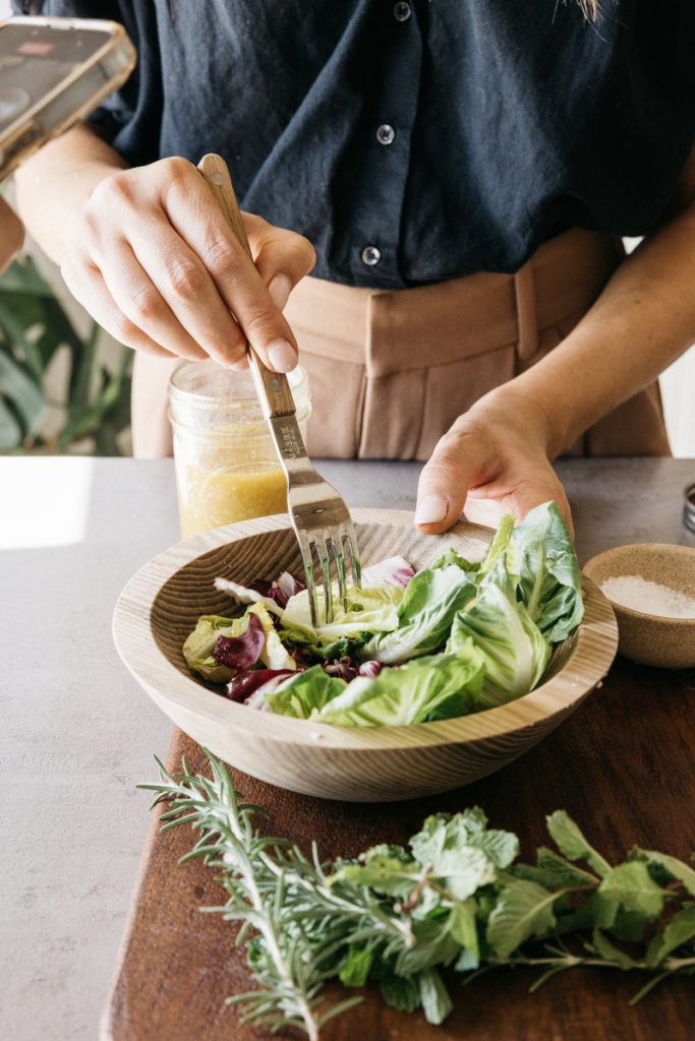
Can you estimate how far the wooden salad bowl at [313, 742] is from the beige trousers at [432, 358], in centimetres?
Approx. 47.6 cm
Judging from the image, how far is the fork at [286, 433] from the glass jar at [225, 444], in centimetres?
Approx. 7.8 cm
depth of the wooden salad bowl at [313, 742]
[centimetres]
Approx. 62.7 cm
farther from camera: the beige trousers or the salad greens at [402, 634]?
The beige trousers
